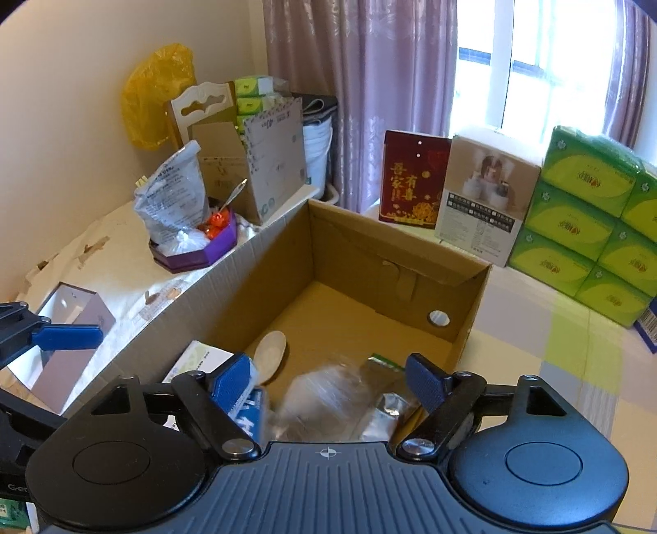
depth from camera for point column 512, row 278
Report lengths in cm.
About 41 cm from the camera.
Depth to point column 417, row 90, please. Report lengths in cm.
Close to 111 cm.
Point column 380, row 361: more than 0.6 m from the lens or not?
No.
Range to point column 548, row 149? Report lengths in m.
That's 0.28 m.
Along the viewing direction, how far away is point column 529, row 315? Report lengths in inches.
It's 14 in away.
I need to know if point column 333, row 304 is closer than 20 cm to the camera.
No.
